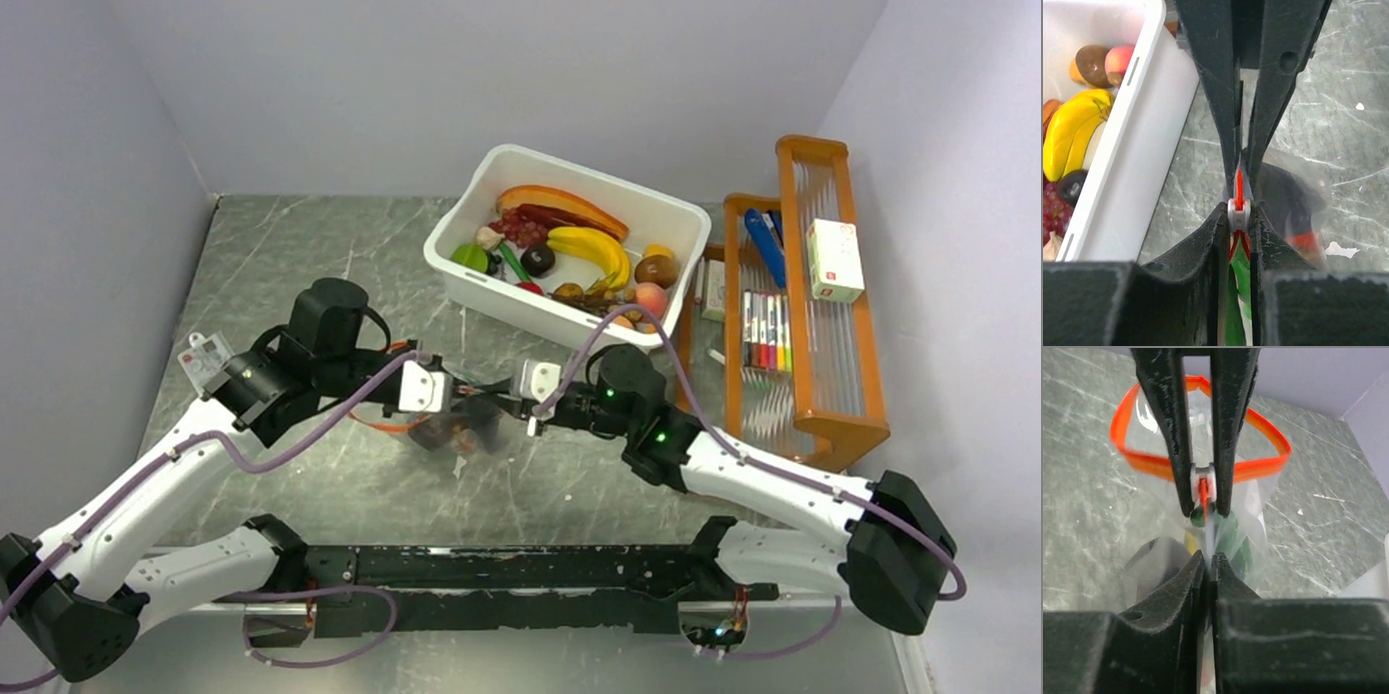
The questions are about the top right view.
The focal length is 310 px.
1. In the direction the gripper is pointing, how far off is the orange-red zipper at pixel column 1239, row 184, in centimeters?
Around 0.6 cm to go.
